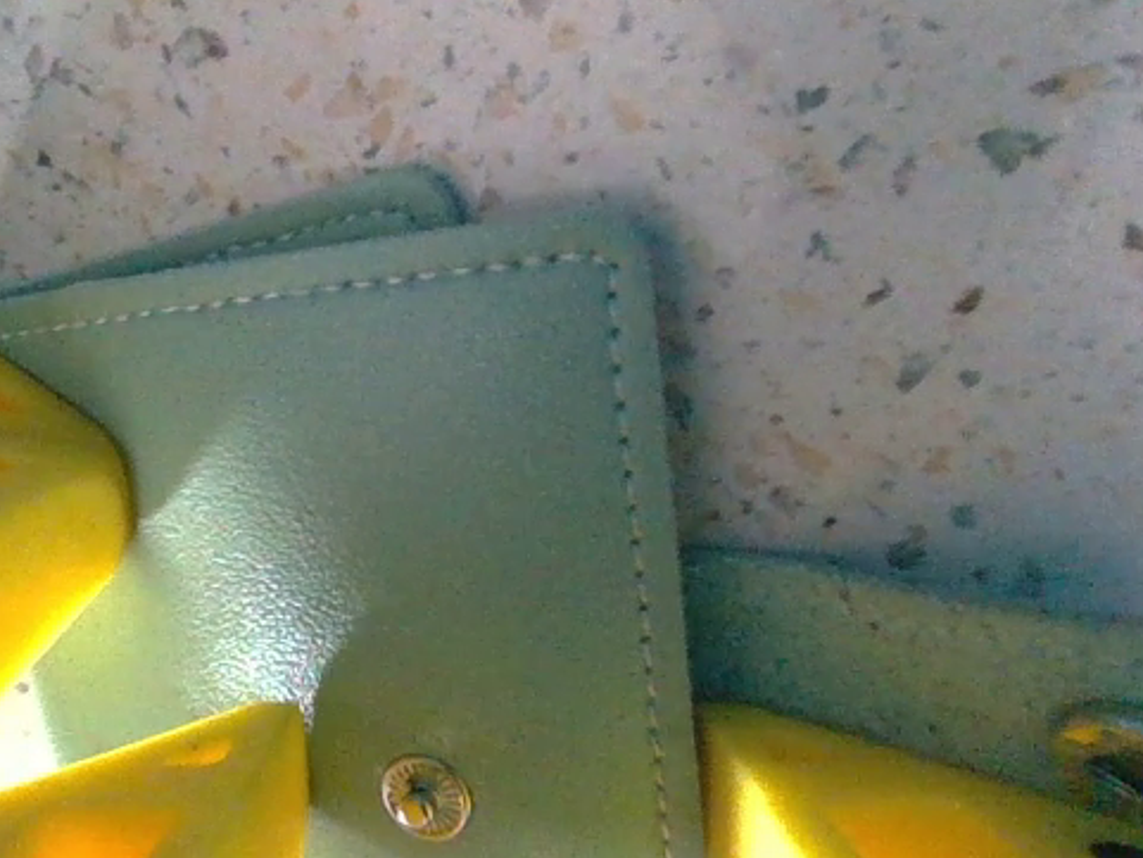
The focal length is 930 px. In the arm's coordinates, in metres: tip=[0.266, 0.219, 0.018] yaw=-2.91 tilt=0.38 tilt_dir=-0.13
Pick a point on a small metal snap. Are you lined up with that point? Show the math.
Small metal snap: pixel (421, 795)
Going straight down, the gripper lands at: (492, 747)
Error right in the image ~ -0.005 m
Error up in the image ~ -0.003 m
Image right, in the arm's axes = (cos(yaw), sin(yaw)) = (cos(-2.91), sin(-2.91)) = (-0.973, -0.230)
Image up, in the arm's axes = (-sin(yaw), cos(yaw)) = (0.230, -0.973)
Move = error right * image right + error up * image up = -0.005 * (-0.973, -0.230) + (-0.003) * (0.230, -0.973) = (0.004, 0.004) m
Target = tip + move = (0.266, 0.219) + (0.004, 0.004) = (0.270, 0.223) m
Length of the move = sqrt(0.004**2 + 0.004**2) = 0.006 m
Lined up (within 0.02 m)? 0.006 < 0.02, so yes
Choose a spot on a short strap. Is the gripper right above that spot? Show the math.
Short strap: pixel (1118, 761)
Going straight down, the gripper lands at: (492, 747)
Error right in the image ~ 0.052 m
Error up in the image ~ 0.013 m
Image right, in the arm's axes = (cos(yaw), sin(yaw)) = (cos(-2.91), sin(-2.91)) = (-0.973, -0.230)
Image up, in the arm's axes = (-sin(yaw), cos(yaw)) = (0.230, -0.973)
Move = error right * image right + error up * image up = 0.052 * (-0.973, -0.230) + 0.013 * (0.230, -0.973) = (-0.048, -0.025) m
Target = tip + move = (0.266, 0.219) + (-0.048, -0.025) = (0.218, 0.194) m
Length of the move = sqrt((-0.048)**2 + (-0.025)**2) = 0.054 m
Lined up (within 0.02 m)? 0.054 >= 0.02, so no
